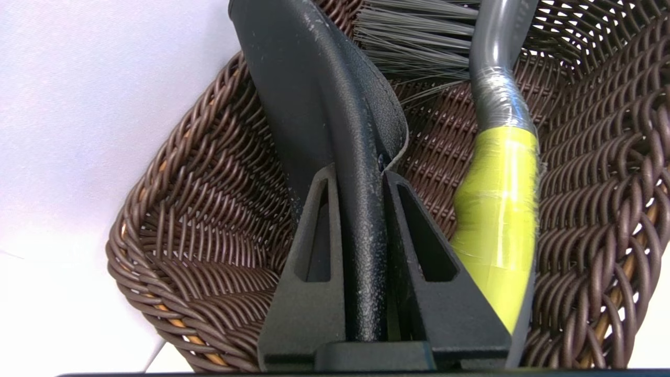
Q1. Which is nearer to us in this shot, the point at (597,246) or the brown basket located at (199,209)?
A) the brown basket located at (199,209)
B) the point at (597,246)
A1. B

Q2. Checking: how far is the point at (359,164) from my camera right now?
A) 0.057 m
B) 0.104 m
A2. B

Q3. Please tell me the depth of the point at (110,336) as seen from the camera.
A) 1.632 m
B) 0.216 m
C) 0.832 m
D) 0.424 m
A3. B

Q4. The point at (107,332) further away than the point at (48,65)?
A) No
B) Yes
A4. B

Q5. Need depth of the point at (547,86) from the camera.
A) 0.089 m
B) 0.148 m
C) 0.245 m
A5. C

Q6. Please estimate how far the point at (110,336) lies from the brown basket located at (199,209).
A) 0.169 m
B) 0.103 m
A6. B

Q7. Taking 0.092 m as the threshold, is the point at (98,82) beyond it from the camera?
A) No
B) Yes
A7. B

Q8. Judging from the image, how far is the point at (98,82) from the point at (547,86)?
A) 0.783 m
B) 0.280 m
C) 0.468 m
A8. B

